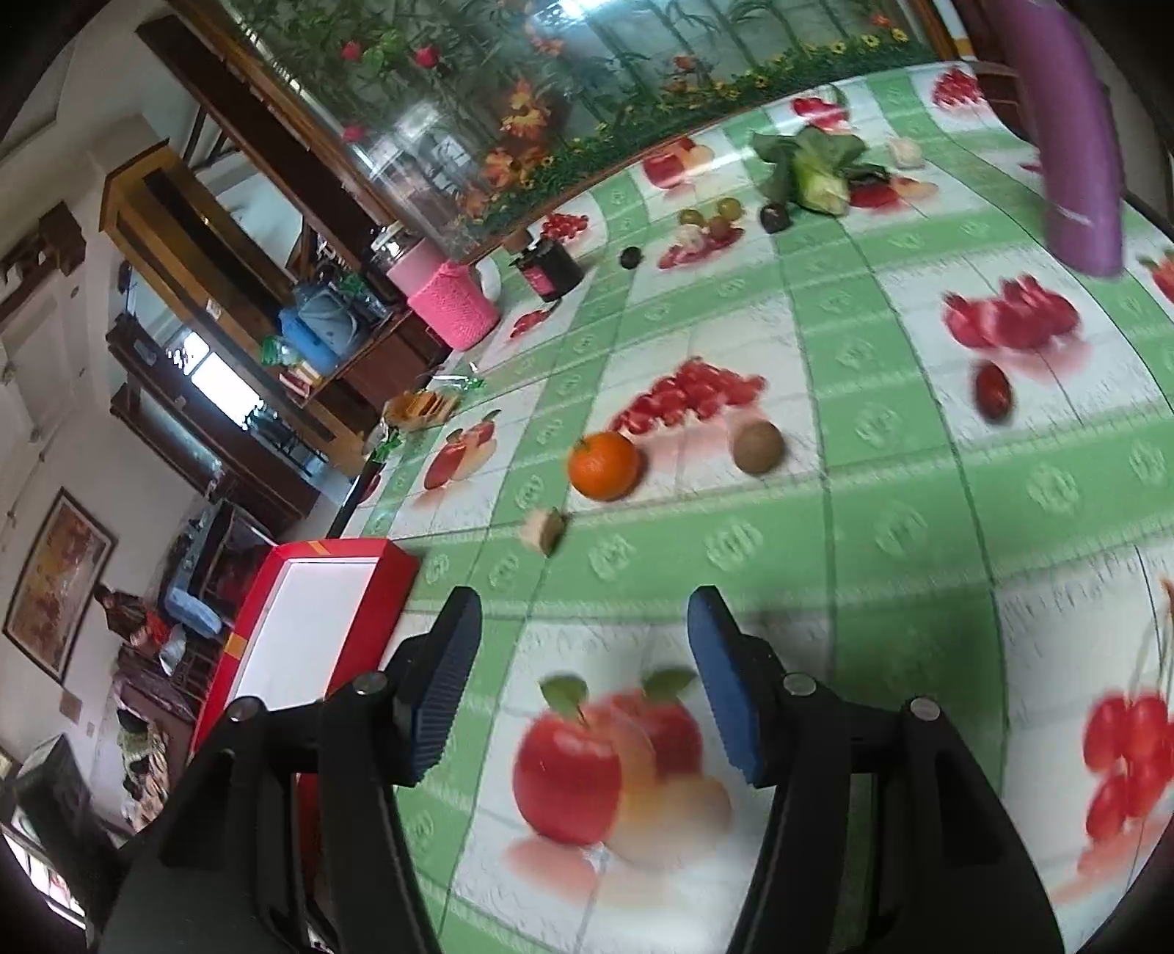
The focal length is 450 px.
Measured point to point, the round brown fruit at (756,445) and the orange at (605,465) are 71 millimetres apart.
Edge to edge, the orange spans 35 millimetres.
Weighing the orange against the round brown fruit at (756,445) for camera distance, the nearer is the round brown fruit.
